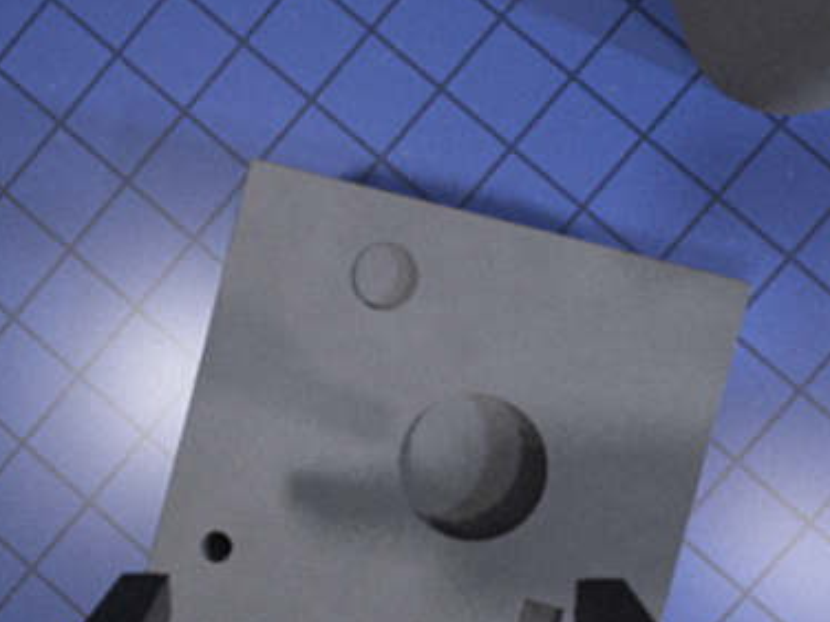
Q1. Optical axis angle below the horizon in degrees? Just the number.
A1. 89

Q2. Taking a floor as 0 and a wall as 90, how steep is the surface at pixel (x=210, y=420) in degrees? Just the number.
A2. 0

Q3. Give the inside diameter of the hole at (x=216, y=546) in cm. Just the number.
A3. 1

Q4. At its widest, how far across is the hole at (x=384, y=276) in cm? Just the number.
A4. 2

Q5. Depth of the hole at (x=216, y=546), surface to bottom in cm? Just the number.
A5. 2

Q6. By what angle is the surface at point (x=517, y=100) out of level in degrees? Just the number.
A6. 0

